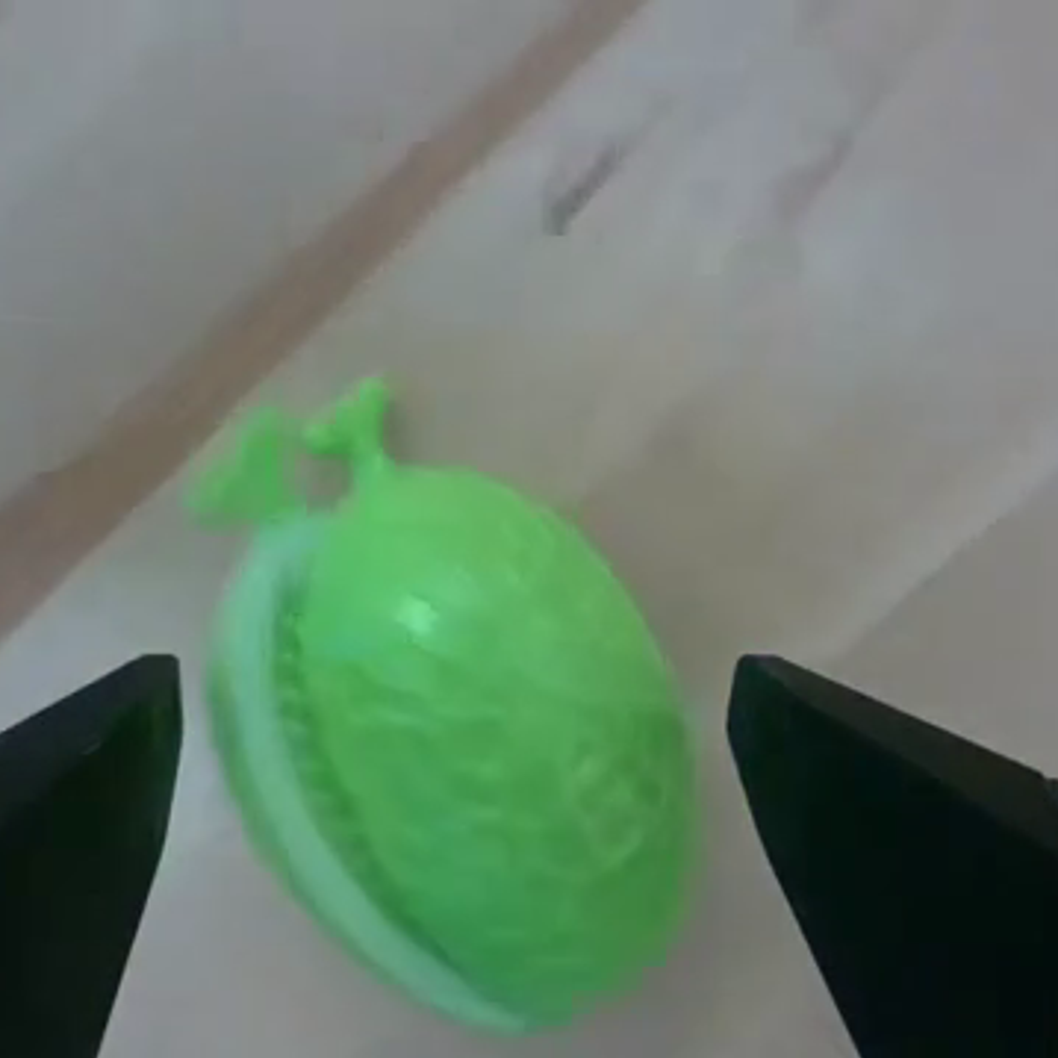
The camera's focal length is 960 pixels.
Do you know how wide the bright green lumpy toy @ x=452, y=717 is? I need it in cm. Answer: Around 6 cm, I'd say.
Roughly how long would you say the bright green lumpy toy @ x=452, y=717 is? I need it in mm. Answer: 90 mm end to end.
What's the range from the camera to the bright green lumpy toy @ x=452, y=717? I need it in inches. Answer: 5 in.
